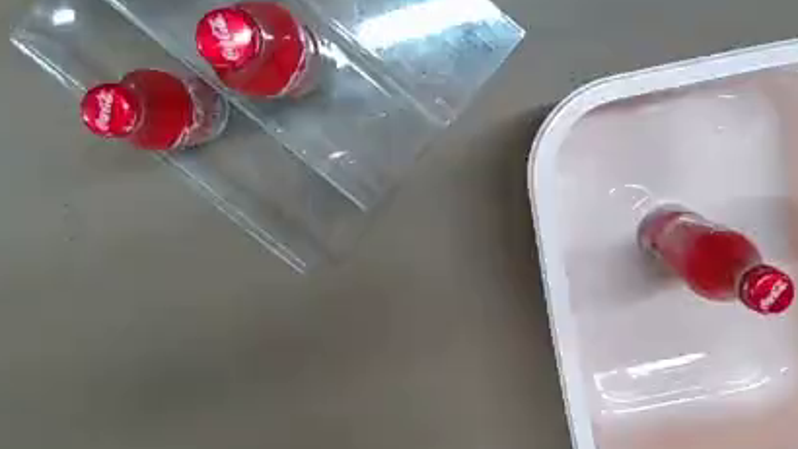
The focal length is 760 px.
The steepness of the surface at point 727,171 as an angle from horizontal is 0 degrees.
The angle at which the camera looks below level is 79 degrees.
